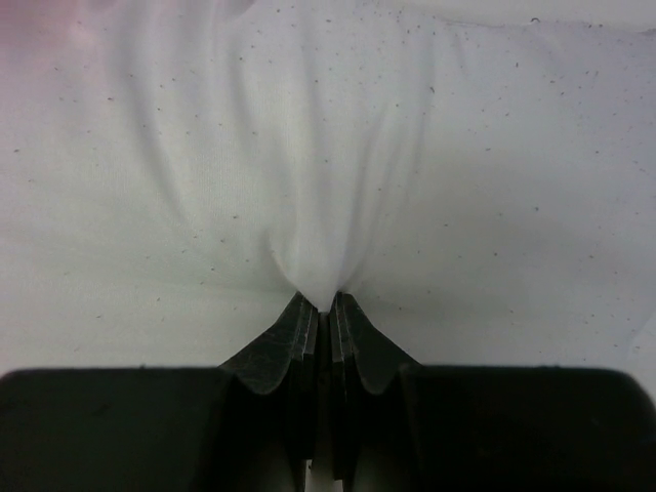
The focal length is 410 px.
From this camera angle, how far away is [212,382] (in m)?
0.034

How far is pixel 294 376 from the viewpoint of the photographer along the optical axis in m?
0.074

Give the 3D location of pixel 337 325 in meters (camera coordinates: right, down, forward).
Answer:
(0.003, 0.021, 0.107)

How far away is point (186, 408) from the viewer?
0.104 feet

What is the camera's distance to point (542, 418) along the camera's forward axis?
0.101 feet

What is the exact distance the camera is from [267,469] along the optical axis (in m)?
0.056

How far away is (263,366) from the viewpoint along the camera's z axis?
7.9 cm

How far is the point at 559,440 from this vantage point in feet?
0.098

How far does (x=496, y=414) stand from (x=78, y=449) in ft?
0.105

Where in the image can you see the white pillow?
(328,154)

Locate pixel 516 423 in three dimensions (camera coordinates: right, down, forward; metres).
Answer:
(0.015, 0.014, 0.031)

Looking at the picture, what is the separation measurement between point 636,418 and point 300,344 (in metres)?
0.070

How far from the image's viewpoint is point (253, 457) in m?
0.047
